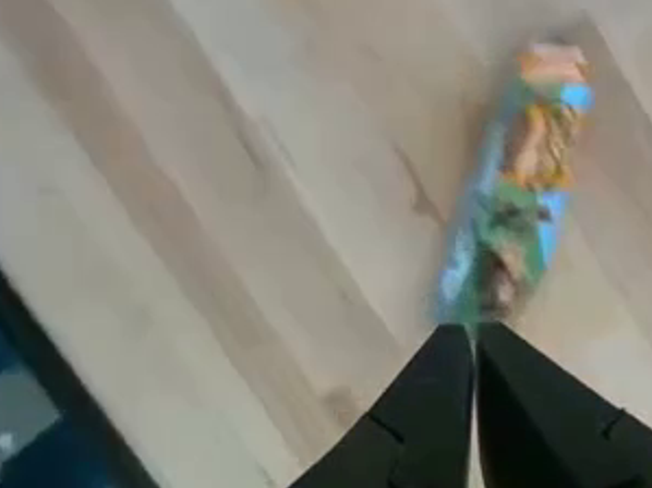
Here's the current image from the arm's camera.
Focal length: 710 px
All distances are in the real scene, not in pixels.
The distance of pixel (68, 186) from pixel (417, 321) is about 163 mm.
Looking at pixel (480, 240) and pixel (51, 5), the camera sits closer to pixel (480, 240).
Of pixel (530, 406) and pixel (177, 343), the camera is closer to pixel (530, 406).
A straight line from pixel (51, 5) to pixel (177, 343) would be 152 mm long.
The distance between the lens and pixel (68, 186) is 327 mm.
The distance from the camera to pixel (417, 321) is 297 mm.
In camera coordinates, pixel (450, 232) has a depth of 284 mm.
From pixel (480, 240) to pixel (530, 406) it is 196 mm.
